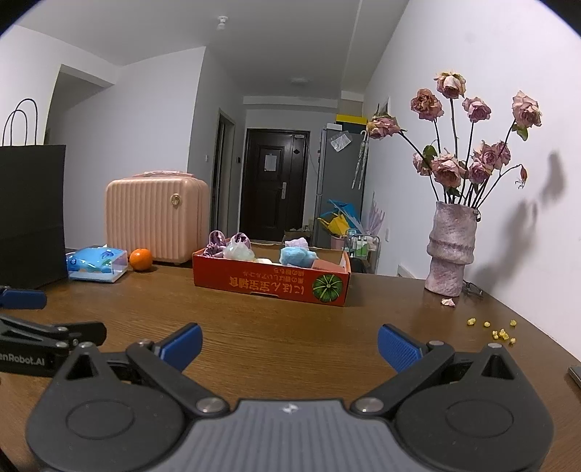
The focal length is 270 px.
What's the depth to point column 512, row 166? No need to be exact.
2 feet
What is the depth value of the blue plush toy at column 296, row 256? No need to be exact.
2 feet
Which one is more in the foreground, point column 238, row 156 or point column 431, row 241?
point column 431, row 241
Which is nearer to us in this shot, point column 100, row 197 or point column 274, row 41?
point column 274, row 41
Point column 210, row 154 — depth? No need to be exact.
11 feet
